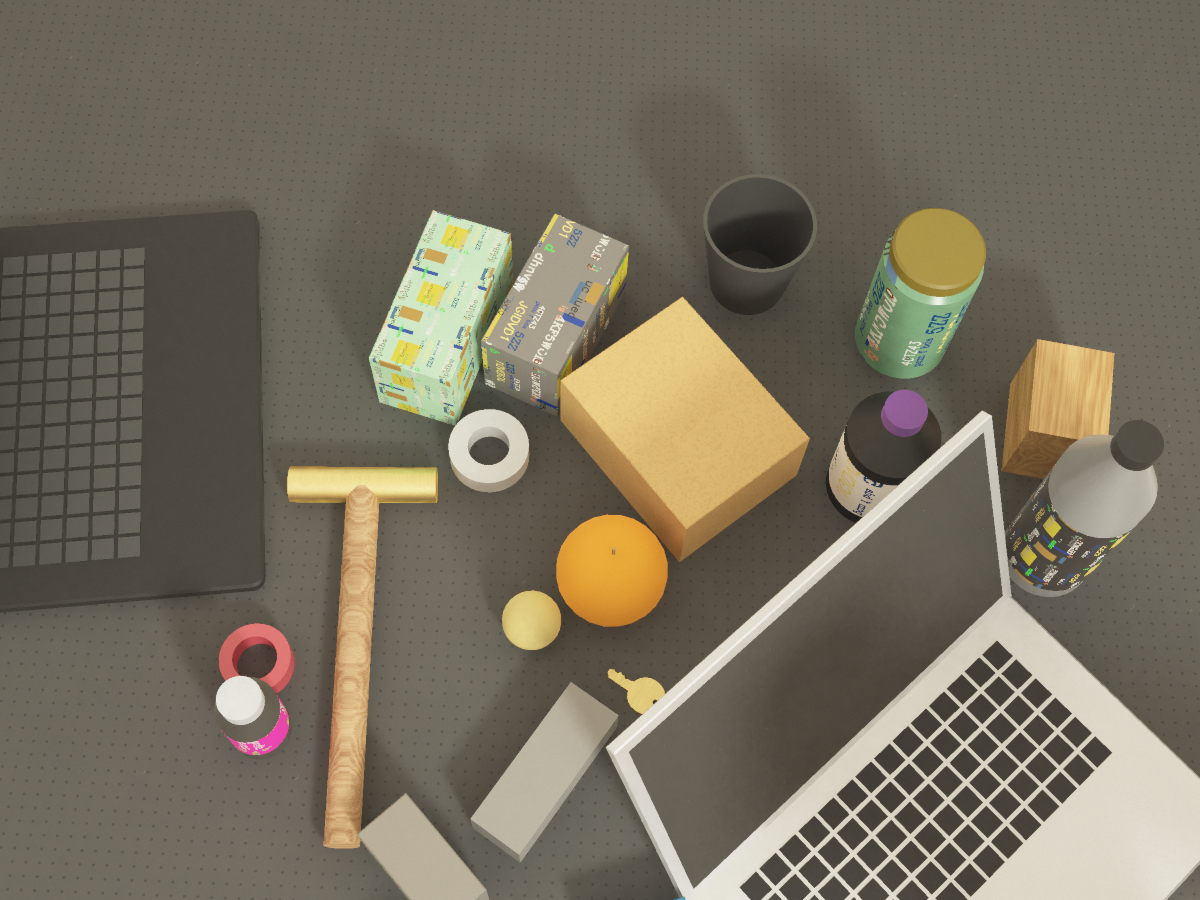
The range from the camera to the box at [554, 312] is 119 centimetres.
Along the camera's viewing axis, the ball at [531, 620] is 113 centimetres out.
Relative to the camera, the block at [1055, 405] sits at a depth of 116 centimetres.
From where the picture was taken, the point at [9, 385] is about 122 centimetres away.
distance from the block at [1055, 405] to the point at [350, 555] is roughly 53 centimetres
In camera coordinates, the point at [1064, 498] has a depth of 106 centimetres.
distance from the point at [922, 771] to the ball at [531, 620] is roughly 30 centimetres
